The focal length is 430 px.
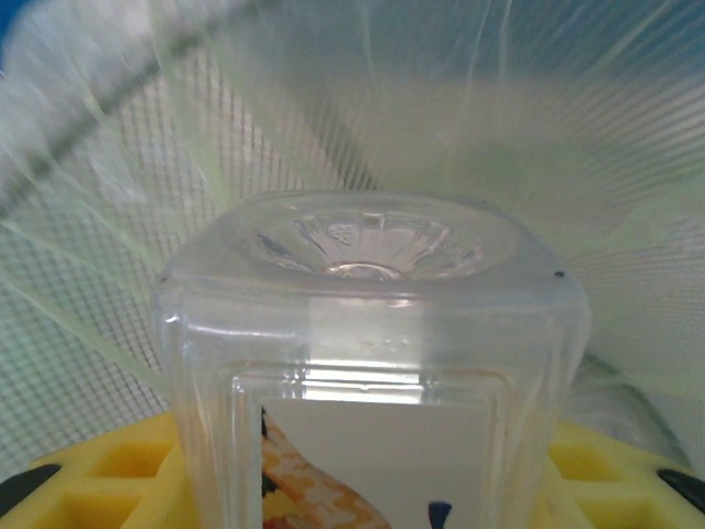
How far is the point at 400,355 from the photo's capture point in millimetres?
58

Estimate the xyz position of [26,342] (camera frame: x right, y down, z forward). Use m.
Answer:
(-0.090, 0.022, 0.120)

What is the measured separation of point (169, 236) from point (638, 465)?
0.436 ft

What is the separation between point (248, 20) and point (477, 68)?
0.194 ft

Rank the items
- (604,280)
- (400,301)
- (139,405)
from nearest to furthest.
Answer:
1. (400,301)
2. (139,405)
3. (604,280)

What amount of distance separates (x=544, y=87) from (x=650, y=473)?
93 mm

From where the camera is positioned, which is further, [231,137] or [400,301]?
[231,137]

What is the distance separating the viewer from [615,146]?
4.70 inches

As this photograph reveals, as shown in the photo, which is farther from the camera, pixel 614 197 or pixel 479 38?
pixel 614 197

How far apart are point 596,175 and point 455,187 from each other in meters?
0.044

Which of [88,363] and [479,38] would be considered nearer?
[479,38]

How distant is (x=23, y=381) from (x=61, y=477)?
0.079m

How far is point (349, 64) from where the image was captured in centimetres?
11.6

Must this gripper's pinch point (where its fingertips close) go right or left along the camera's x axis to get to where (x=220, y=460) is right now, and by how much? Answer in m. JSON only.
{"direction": "left", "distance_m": 0.019}

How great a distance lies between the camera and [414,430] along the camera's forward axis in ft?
0.189

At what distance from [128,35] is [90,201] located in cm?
4.5

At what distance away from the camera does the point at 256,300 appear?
61 millimetres

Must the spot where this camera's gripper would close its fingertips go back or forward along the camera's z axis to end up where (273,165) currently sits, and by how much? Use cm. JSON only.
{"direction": "forward", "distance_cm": 4.8}

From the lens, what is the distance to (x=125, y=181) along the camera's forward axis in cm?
12.3

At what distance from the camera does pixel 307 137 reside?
0.138 m

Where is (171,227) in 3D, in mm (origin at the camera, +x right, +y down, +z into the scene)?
(-58, -12, 139)

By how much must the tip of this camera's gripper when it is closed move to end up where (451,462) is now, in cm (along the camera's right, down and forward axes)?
(1.2, -0.7, -3.6)

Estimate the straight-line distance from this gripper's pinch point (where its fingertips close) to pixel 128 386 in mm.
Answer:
94

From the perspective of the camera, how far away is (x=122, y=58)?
10.7 centimetres

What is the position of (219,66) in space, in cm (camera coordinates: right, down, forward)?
(-3.4, -5.2, 11.3)

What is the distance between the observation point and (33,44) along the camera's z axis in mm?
102

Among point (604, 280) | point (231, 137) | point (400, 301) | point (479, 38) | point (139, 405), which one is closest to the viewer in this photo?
point (400, 301)
